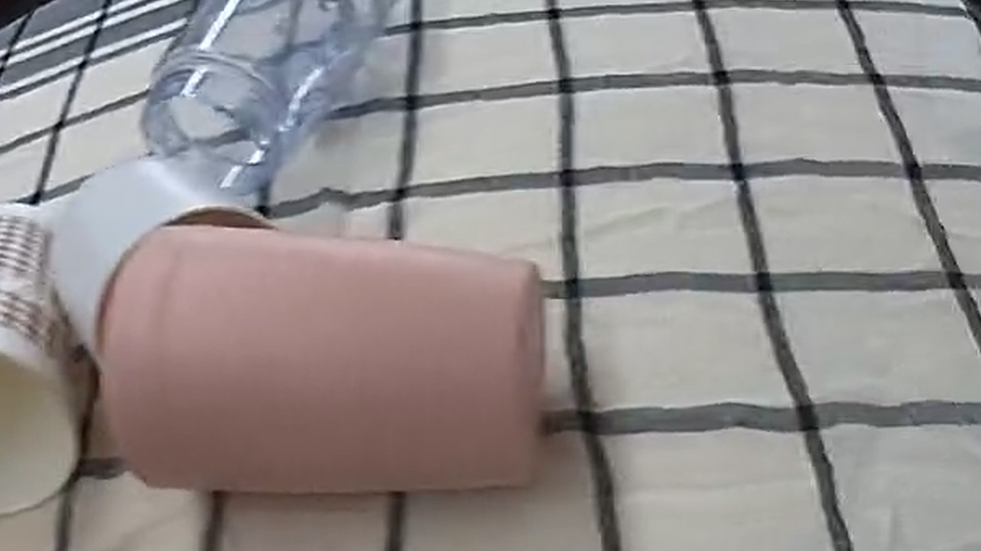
Is the pink cup @ (x=259, y=361) too wide for fingers limited to a 0.026 m opening?
[a] No [b] Yes
[b]
Does the pink cup @ (x=259, y=361) have to move left or right to be centred horizontally in the picture?
[a] left [b] right
[b]
